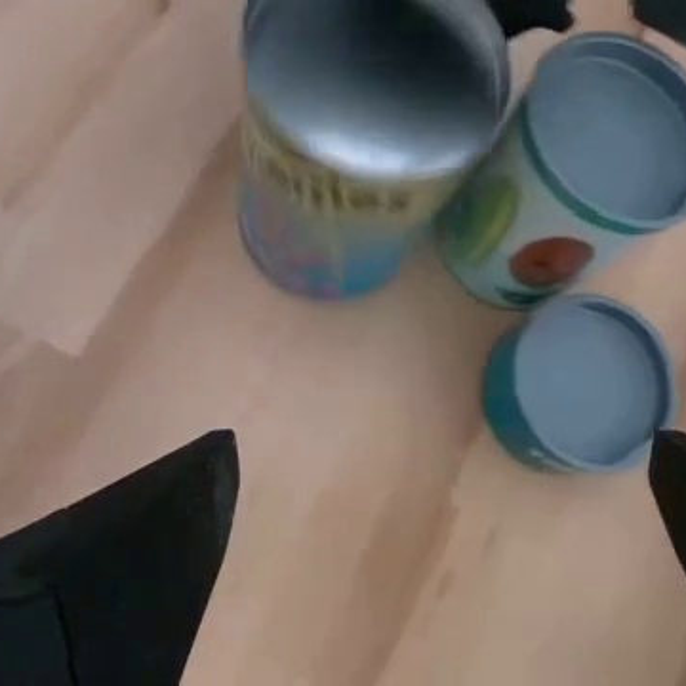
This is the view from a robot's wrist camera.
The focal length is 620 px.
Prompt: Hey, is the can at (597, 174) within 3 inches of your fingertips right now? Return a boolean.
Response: false

